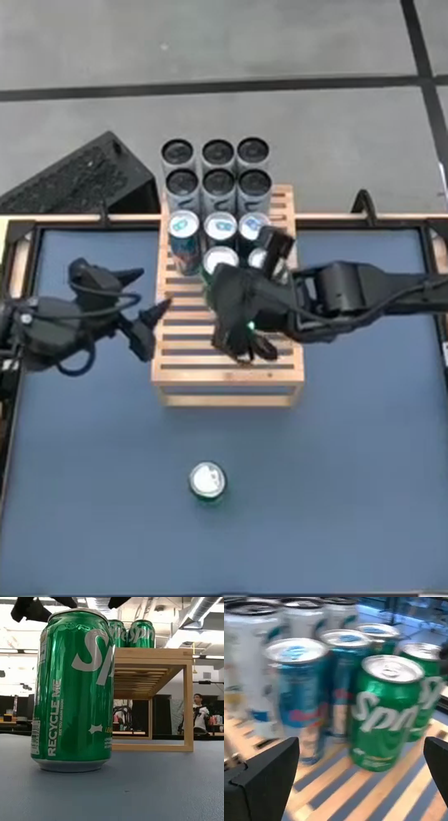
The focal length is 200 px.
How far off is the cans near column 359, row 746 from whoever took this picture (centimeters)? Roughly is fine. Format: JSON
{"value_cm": 23}
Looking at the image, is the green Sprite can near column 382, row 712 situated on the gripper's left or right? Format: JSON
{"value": "right"}
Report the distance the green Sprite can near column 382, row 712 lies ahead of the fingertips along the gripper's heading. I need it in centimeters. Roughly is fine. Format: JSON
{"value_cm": 8}
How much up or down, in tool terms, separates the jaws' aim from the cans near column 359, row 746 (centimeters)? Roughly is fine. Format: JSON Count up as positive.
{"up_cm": -6}
